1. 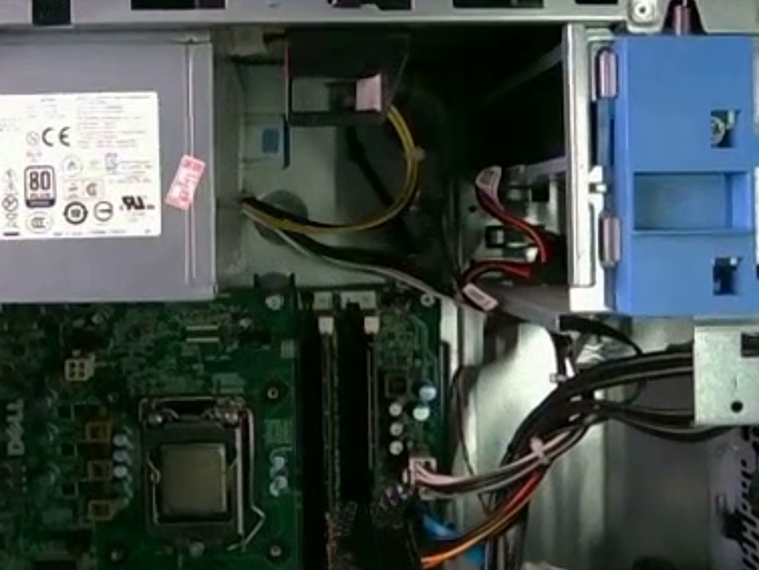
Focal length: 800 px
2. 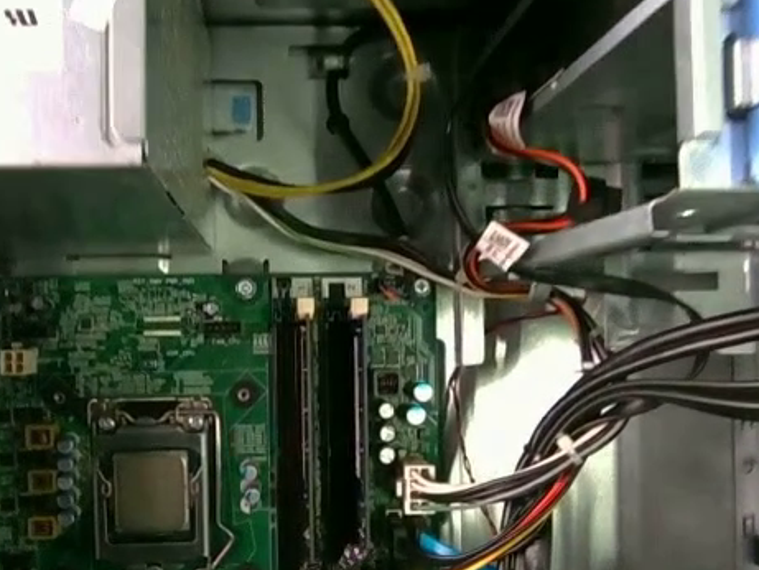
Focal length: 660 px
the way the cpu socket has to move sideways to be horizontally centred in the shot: right.
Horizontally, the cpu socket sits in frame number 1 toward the left.
